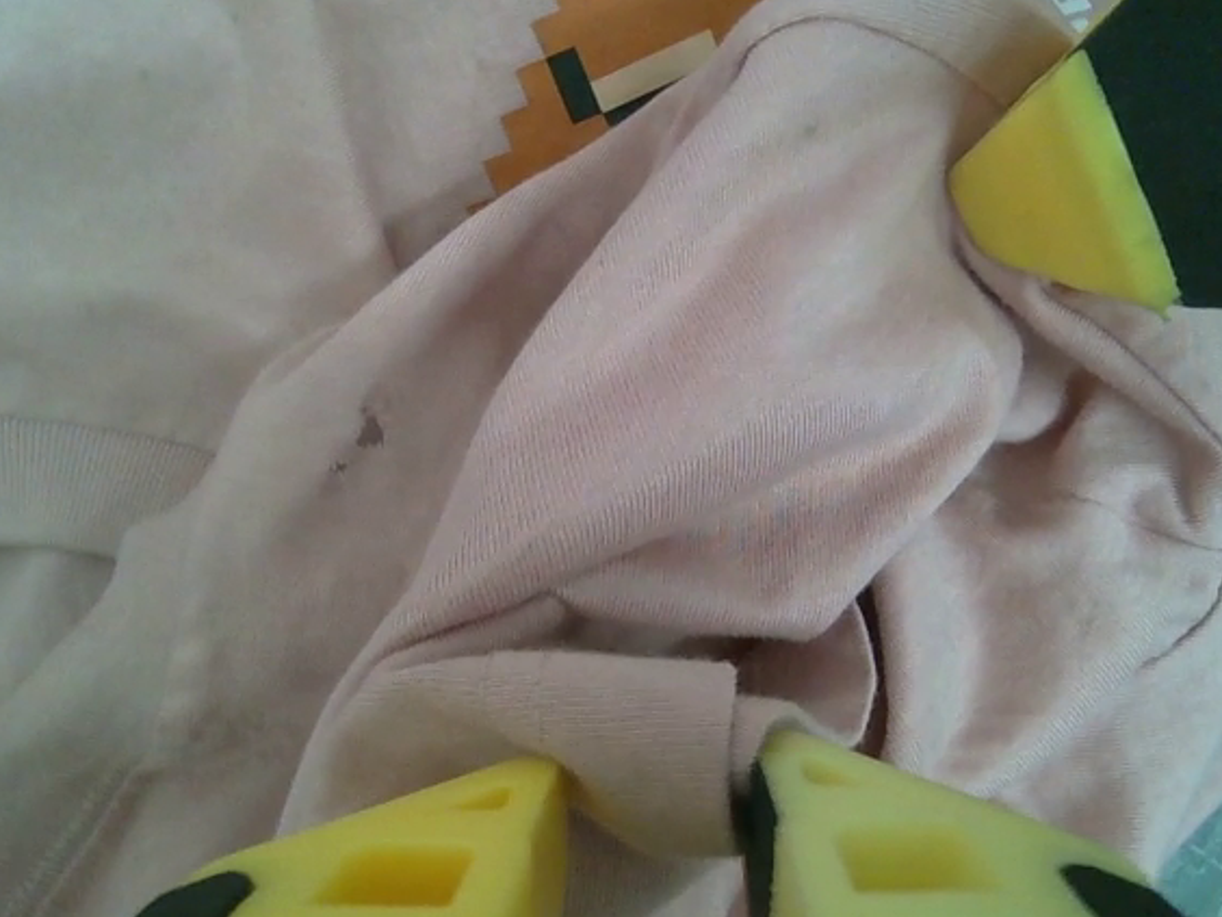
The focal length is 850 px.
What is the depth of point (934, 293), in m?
0.12
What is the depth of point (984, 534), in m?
0.14
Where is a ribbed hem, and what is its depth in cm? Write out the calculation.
Pixel: (42, 484)
Edge pixels: (78, 550), (86, 427)
Apparent size = sqrt((86 - 78)**2 + (550 - 427)**2) = 123 px
Real size ~ 2.3 cm
Depth = focal length * real size / apparent size = 850 * 2.3 / 123 = 15.9 cm
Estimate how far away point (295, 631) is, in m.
0.13
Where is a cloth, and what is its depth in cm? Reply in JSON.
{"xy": [371, 495], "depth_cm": 13.7}
